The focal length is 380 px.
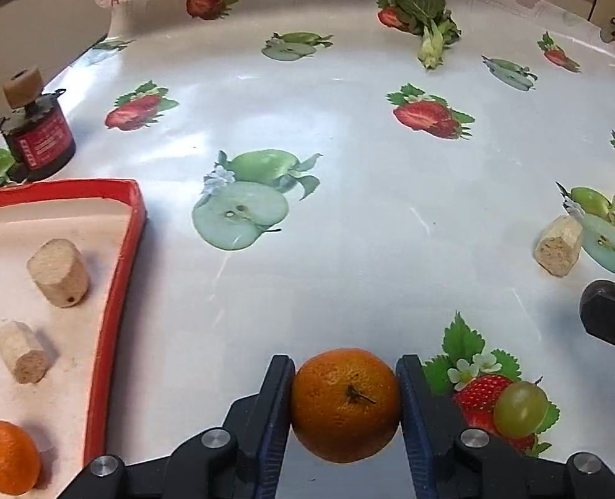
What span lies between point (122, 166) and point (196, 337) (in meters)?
0.164

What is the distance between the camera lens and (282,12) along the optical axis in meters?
0.451

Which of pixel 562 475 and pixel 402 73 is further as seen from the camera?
pixel 402 73

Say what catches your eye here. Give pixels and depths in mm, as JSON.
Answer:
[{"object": "red tray", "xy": [116, 296], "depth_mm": 171}, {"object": "green grape", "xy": [519, 399], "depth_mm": 142}, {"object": "red jar", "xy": [38, 138], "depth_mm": 243}]

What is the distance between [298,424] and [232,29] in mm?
486

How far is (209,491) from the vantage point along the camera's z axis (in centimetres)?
6.2

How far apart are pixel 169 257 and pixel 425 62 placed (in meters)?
0.334

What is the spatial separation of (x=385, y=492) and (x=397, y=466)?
1.3cm

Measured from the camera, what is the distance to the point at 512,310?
19.2 centimetres

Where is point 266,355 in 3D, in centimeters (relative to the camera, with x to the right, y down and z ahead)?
(-2.0, 5.1, 17.9)

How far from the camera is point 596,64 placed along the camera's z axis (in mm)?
460

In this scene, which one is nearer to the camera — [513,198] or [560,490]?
[560,490]

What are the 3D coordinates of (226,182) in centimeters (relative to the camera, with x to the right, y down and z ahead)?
(-5.6, -4.6, 25.5)

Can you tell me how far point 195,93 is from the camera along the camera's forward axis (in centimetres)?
33.2

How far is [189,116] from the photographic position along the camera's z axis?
307 mm

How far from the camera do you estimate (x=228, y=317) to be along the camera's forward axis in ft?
0.630

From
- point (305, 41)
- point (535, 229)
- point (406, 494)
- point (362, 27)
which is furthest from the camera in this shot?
point (362, 27)

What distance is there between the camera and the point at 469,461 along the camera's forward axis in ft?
0.218
